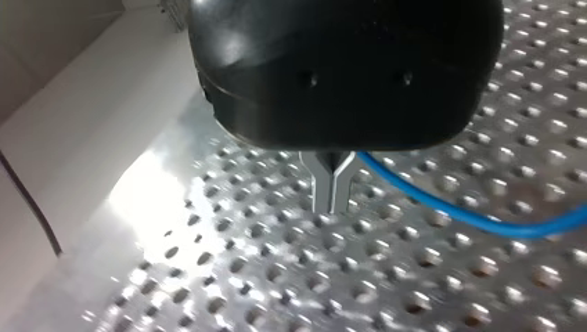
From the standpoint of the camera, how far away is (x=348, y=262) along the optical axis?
0.578ft

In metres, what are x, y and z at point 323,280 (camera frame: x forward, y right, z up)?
(0.174, 0.011, -0.043)

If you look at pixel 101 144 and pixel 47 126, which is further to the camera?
pixel 47 126

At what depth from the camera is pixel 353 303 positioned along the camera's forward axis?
163 millimetres

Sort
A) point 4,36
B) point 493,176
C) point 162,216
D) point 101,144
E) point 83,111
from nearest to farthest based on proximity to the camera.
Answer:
point 493,176 → point 162,216 → point 101,144 → point 83,111 → point 4,36

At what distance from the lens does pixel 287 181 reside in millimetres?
221

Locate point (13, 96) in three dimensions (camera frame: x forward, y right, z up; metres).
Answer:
(2.222, -1.496, 0.418)

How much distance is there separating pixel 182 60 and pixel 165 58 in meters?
0.13

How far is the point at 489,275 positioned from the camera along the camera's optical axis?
15.5 cm

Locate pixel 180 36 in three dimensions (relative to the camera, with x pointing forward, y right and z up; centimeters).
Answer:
(221.3, -61.0, 72.8)

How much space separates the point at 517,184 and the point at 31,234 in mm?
1542

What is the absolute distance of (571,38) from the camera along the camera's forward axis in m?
0.23

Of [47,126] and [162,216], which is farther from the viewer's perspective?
[47,126]

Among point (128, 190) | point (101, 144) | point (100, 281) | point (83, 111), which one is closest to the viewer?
point (100, 281)

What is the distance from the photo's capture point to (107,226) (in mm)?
239

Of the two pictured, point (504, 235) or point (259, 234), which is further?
point (259, 234)

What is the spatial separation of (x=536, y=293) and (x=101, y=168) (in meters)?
1.68

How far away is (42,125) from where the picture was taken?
2008 millimetres

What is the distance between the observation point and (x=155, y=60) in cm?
210.9

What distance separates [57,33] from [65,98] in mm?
525

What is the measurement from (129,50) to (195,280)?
2388mm

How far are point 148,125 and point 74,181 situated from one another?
1.156 ft

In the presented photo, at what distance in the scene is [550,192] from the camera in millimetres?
172
